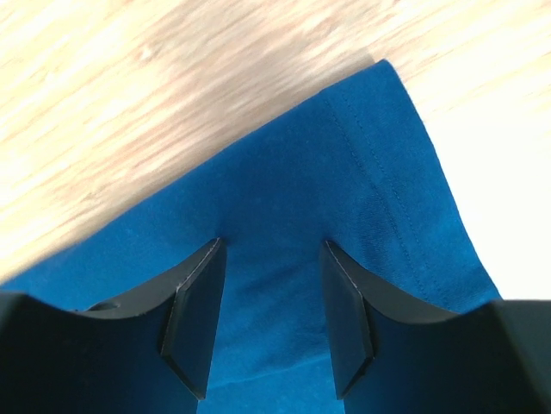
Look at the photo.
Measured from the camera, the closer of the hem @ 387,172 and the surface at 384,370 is the surface at 384,370.
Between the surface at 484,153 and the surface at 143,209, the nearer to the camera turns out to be the surface at 484,153.
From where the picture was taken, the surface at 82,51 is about 0.145 metres away.
